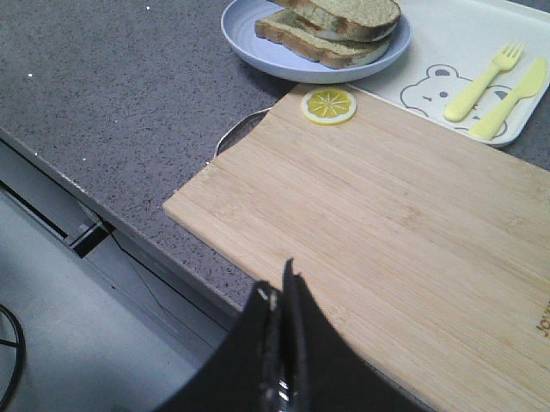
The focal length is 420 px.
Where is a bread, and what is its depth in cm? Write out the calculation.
Location: (279, 27)
Edges: (255, 23), (377, 58)
Apparent span = √((377 - 255)² + (58 - 23)²) = 127 px
True span ≈ 15.3 cm
Depth = focal length × true span / apparent span = 420 × 15.3 / 127 = 50.6 cm
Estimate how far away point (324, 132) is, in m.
0.429
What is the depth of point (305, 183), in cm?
39.3
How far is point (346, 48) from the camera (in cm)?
47.1
